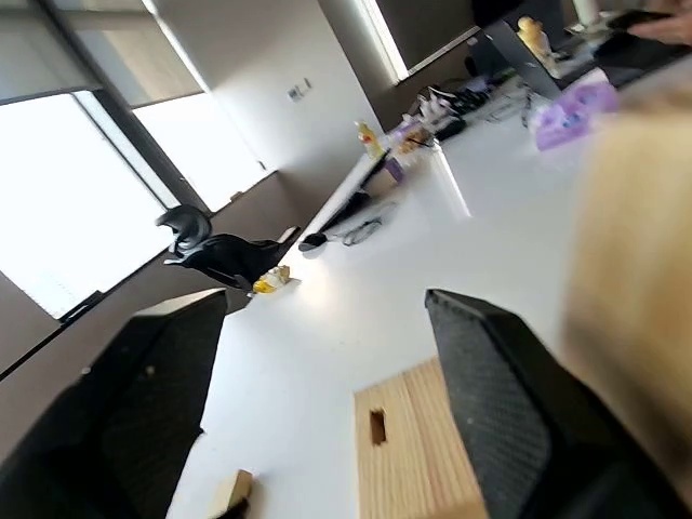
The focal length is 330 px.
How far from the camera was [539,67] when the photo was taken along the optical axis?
660 millimetres

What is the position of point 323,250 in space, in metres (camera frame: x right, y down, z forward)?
(-0.036, -0.074, 0.851)

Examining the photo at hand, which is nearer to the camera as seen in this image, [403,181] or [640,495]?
[640,495]

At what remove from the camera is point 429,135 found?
44.14 inches

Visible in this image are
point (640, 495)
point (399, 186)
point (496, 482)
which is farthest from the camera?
point (399, 186)

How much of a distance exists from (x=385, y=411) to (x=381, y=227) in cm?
51.3

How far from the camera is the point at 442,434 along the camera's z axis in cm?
23.0

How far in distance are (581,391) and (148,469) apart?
0.080 meters

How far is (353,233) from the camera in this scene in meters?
0.812

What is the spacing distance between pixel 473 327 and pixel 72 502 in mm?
78

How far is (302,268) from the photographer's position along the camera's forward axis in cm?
83.1

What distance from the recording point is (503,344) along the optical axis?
6.4 cm

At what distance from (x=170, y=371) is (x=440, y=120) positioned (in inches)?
49.67

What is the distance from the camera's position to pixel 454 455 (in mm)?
214

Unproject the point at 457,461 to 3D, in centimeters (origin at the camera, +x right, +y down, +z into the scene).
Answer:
(7.7, 11.7, 21.0)

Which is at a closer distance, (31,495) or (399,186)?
(31,495)

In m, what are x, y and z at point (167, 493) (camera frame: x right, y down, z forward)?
(-0.035, 0.045, 0.068)

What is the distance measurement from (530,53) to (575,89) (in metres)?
0.200

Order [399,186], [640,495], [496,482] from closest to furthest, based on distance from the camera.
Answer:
[640,495] → [496,482] → [399,186]

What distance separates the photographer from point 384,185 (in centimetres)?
94.4

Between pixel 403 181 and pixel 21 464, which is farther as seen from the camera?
pixel 403 181

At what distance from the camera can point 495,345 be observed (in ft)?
0.214
